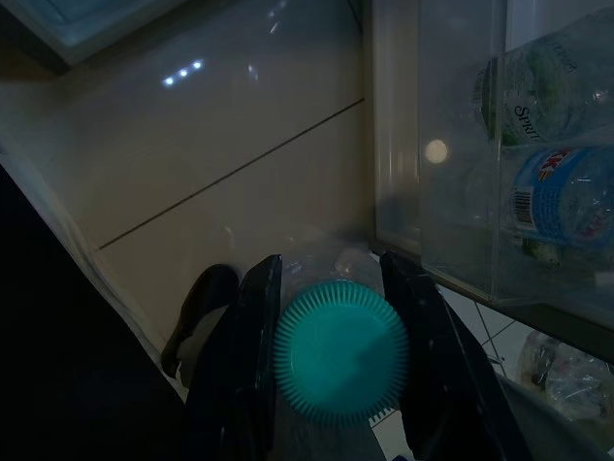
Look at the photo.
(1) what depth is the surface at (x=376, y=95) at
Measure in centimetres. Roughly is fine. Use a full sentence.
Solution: The depth of the surface at (x=376, y=95) is 60 centimetres.
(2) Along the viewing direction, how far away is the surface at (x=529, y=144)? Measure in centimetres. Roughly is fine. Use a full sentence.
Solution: In this image, the depth of the surface at (x=529, y=144) is roughly 27 centimetres.
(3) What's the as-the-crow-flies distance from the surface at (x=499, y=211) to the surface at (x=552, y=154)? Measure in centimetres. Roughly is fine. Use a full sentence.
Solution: The surface at (x=552, y=154) lies at a distance from the surface at (x=499, y=211) of about 7 centimetres.
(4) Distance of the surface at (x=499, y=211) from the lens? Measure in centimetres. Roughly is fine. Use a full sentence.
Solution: The camera sees the surface at (x=499, y=211) at a depth of 32 centimetres.
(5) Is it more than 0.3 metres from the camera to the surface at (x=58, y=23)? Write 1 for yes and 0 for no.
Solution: 1
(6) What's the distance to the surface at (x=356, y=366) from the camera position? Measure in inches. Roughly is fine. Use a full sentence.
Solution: Seen from the camera, the surface at (x=356, y=366) lies at a depth of 3 inches.
